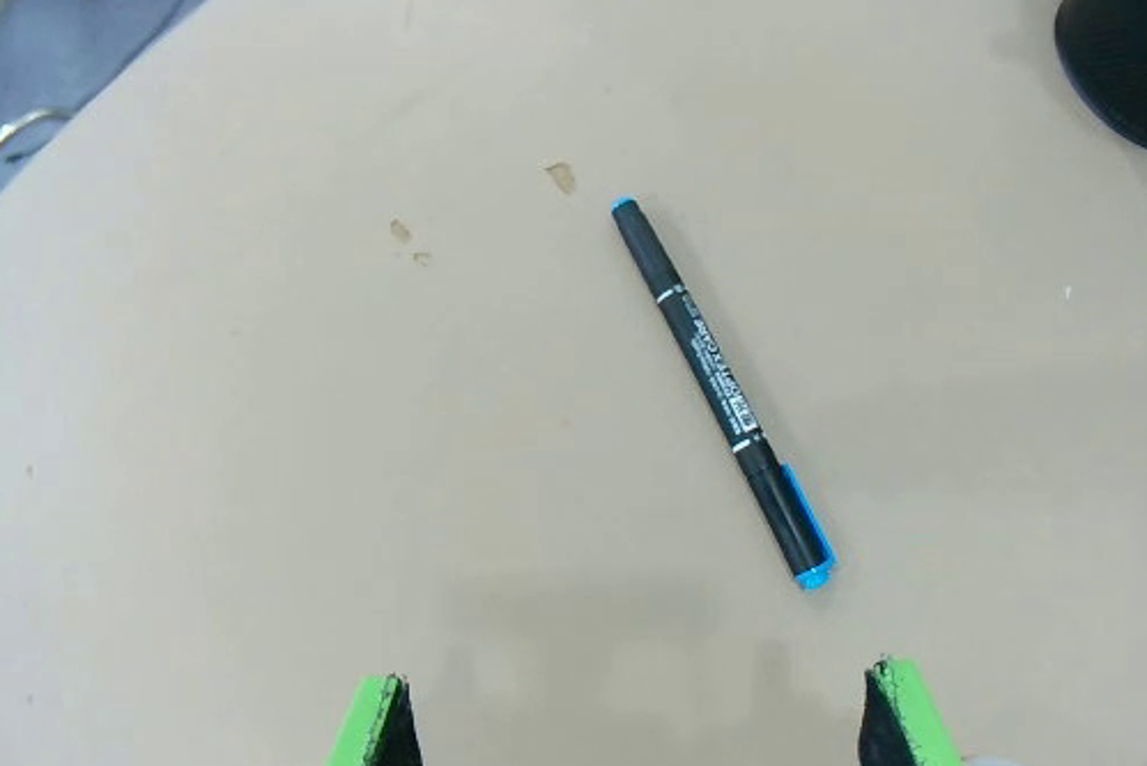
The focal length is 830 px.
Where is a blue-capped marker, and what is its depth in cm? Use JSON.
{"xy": [773, 479], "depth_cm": 23.7}
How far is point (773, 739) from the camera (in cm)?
23.7
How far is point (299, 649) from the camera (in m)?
0.262
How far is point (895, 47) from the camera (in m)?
0.253
